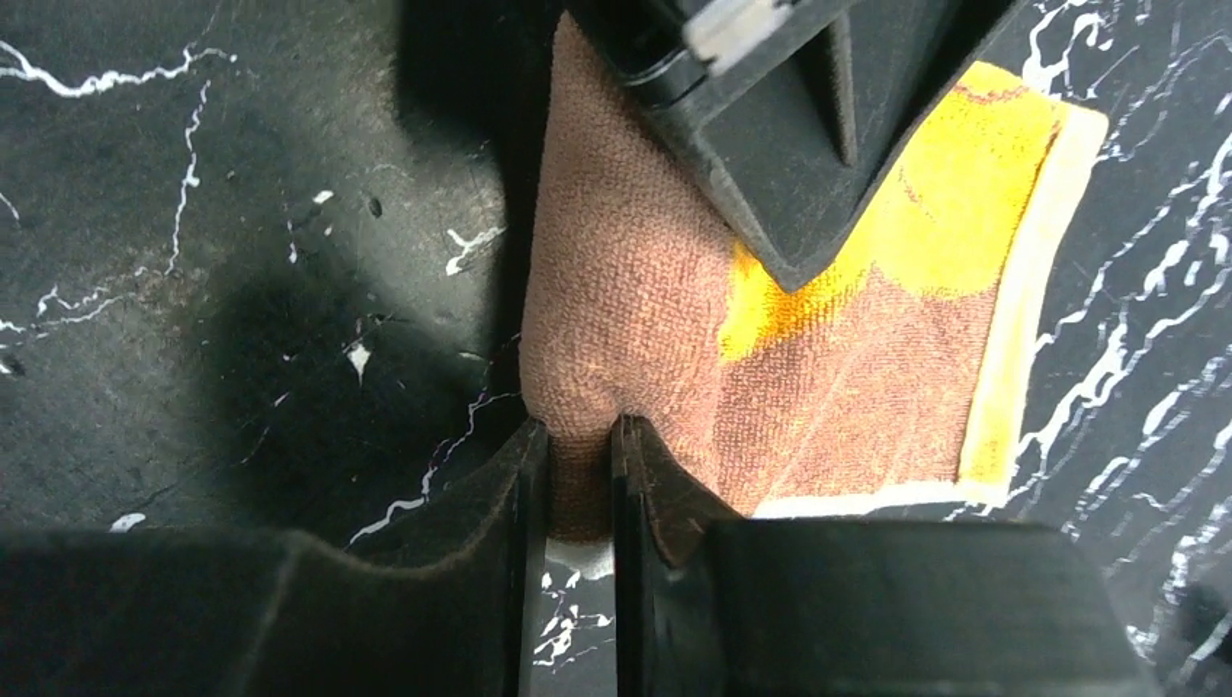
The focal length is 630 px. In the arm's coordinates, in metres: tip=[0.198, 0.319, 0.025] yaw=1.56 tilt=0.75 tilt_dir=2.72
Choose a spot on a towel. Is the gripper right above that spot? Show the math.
Towel: pixel (831, 395)
Where the gripper would land: (581, 427)
Offset right in the image ≈ 0.073 m
Offset up in the image ≈ 0.001 m
Image right, in the arm's axes = (cos(yaw), sin(yaw)) = (cos(1.56), sin(1.56)) = (0.011, 1.000)
Image up, in the arm's axes = (-sin(yaw), cos(yaw)) = (-1.000, 0.011)
Move = offset right · image right + offset up · image up = 0.073 · (0.011, 1.000) + 0.001 · (-1.000, 0.011) = (0.000, 0.073) m
Goal = tip + move = (0.198, 0.319) + (0.000, 0.073) = (0.198, 0.392) m
Length of the move = √(0.000² + 0.073²) = 0.073 m
Lined up (within 0.02 m)? 0.073 ≥ 0.02, so no
